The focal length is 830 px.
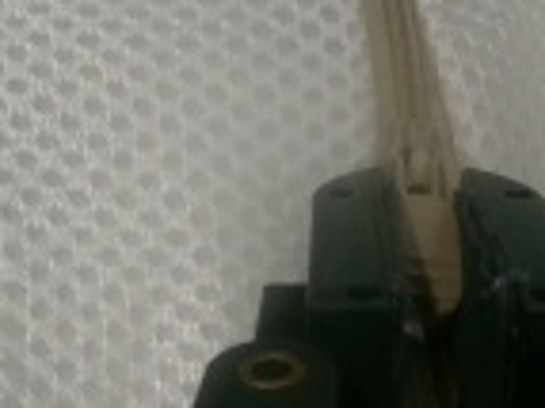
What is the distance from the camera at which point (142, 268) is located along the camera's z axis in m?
0.12

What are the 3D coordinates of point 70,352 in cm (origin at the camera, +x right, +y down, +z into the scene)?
(-2.7, 2.0, 11.2)

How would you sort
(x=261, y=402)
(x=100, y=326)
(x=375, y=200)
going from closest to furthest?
(x=261, y=402)
(x=375, y=200)
(x=100, y=326)

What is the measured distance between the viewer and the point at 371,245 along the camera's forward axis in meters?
0.08

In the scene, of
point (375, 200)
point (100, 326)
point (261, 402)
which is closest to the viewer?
point (261, 402)

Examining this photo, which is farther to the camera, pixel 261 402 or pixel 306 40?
pixel 306 40

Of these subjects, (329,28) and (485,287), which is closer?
(485,287)

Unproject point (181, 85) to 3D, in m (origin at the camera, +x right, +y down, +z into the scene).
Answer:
(-0.013, -0.017, 0.124)

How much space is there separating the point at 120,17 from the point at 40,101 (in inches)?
0.70

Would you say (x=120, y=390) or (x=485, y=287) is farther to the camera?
(x=120, y=390)

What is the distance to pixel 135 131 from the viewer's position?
0.399 feet

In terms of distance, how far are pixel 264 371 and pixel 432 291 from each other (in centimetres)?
2.8

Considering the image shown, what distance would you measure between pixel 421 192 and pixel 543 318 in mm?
33

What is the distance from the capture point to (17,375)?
0.11m

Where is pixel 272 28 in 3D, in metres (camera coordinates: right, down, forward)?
(0.000, -0.026, 0.126)

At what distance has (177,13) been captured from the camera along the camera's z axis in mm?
128

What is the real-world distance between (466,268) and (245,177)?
0.118 feet

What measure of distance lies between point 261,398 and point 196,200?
0.173 ft

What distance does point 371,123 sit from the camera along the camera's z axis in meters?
0.11

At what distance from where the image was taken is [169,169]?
0.394ft

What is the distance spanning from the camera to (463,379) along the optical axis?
0.09 meters

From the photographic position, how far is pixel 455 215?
0.09 m
